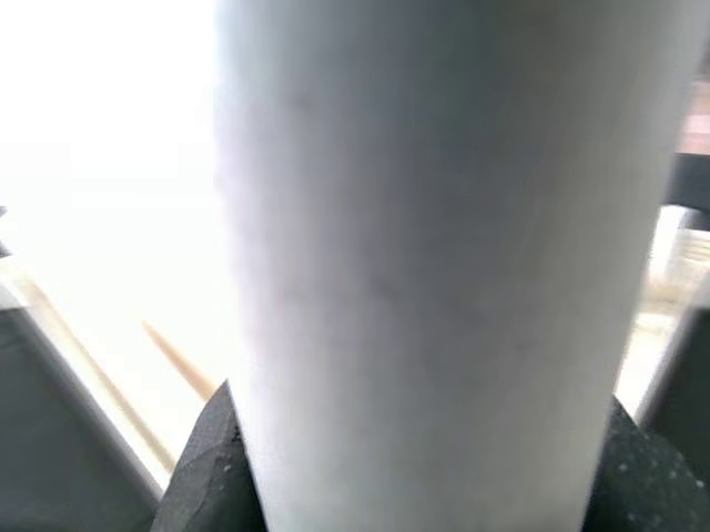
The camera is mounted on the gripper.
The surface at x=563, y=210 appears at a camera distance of 43 mm.
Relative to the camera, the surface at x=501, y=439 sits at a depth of 56 mm.
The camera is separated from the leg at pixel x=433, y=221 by 42 mm.
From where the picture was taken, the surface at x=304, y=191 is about 44 mm away.
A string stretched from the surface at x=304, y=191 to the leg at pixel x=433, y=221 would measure 13 mm.
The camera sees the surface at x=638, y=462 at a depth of 63 mm.
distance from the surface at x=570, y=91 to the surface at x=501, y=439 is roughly 40 mm
